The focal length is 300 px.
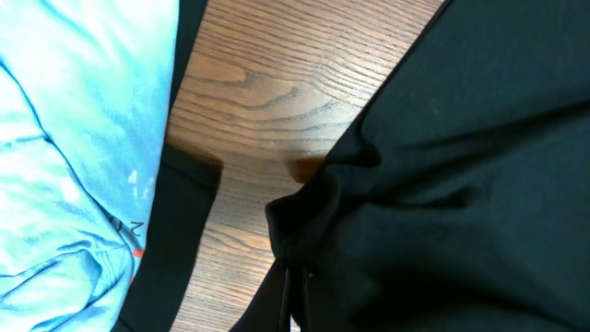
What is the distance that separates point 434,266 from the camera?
0.862ft

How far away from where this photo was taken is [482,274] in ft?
0.87

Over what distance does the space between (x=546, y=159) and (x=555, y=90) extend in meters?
0.06

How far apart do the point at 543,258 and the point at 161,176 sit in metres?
0.34

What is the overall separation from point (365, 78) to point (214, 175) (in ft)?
0.45

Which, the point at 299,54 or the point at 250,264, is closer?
the point at 299,54

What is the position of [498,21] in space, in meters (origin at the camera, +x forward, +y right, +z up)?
(0.222, 0.151, 0.109)

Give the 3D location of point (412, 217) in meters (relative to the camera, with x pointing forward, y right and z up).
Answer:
(0.248, 0.096, -0.042)

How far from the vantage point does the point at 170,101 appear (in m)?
0.22

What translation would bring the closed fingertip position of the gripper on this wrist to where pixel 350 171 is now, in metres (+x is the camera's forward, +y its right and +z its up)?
(0.143, 0.044, 0.030)

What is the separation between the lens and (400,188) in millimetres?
244

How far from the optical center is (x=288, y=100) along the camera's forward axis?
0.742ft

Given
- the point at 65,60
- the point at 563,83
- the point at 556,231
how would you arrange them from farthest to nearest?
the point at 556,231
the point at 563,83
the point at 65,60

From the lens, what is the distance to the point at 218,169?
0.23 m

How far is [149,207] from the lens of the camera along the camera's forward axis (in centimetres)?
22.6

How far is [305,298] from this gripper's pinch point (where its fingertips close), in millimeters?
27

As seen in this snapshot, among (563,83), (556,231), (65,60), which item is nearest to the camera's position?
(65,60)

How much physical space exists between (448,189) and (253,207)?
160 mm

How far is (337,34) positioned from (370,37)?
24 mm

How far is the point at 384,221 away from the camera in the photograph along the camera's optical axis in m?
0.25

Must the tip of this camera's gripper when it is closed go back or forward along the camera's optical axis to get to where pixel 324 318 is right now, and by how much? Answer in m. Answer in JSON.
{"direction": "back", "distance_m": 0.036}

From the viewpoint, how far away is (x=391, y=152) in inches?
9.33

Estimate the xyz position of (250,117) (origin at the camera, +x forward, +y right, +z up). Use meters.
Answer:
(0.227, -0.035, 0.037)

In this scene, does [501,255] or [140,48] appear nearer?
[140,48]

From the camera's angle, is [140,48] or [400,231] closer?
[140,48]

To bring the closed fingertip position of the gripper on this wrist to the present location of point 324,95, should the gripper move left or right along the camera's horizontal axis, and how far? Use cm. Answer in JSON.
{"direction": "right", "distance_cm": 2.2}

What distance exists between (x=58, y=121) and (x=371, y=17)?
0.23 m
